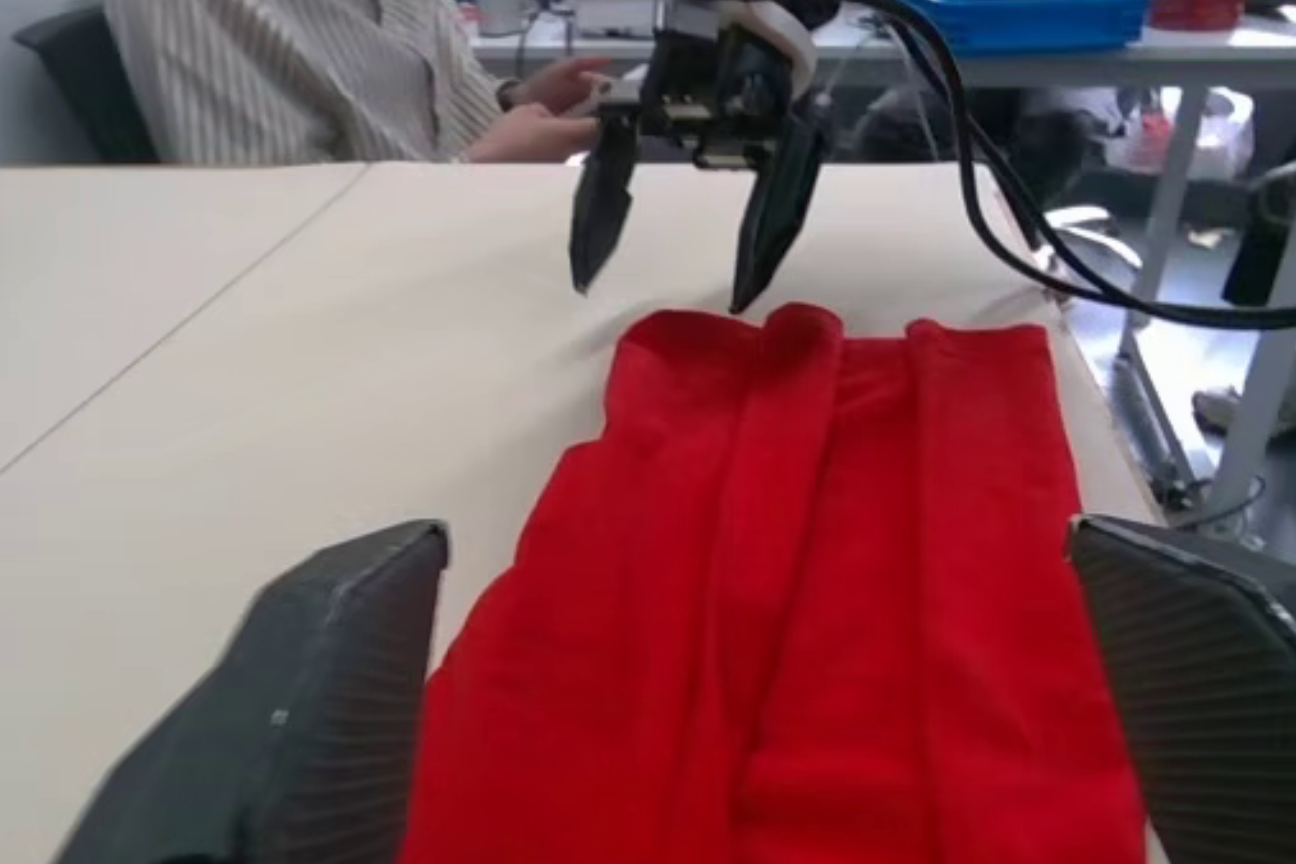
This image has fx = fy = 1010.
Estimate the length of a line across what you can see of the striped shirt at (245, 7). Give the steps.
True span ≈ 33.7 cm
Endpoints: (108, 7), (456, 7)
Span in pixels = 456 − 108 = 348 px
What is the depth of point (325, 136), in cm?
90.3
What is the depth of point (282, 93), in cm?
88.6
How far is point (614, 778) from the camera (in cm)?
22.9
